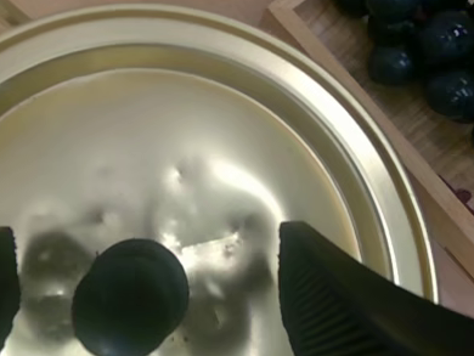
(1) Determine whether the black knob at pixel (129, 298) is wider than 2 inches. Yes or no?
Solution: No.
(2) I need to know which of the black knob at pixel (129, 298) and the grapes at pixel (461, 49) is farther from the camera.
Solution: grapes
